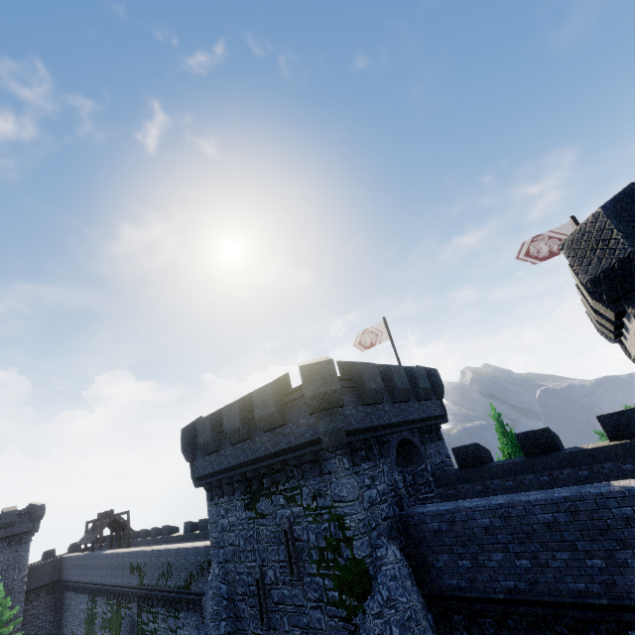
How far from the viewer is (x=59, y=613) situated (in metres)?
40.2

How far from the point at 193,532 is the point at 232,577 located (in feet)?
61.4

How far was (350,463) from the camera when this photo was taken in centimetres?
1207

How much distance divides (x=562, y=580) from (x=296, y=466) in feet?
29.0

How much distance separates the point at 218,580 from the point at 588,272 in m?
19.0

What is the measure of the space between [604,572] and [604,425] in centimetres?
552

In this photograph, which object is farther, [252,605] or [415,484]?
[415,484]

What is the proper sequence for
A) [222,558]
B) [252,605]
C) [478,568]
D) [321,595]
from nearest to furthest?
[478,568]
[321,595]
[252,605]
[222,558]

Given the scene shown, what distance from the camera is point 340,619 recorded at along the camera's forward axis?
10.6 m

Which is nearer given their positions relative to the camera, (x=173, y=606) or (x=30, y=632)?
(x=173, y=606)

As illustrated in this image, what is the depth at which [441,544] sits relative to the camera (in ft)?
37.6

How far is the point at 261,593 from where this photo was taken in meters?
13.1

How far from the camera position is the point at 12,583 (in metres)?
37.0

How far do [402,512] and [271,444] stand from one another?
591 cm

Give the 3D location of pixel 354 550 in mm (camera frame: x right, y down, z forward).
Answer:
(1258, 7866, 10734)

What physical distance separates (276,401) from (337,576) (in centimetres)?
638

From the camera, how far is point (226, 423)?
15.1m

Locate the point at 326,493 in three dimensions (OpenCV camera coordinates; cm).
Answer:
(35, 654, 1180)

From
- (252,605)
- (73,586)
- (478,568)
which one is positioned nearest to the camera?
(478,568)

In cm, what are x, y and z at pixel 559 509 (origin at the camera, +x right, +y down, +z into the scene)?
(718, 571, 944)

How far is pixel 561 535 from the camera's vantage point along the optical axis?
30.6 feet

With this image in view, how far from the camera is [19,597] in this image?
36938 millimetres

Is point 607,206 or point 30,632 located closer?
point 607,206
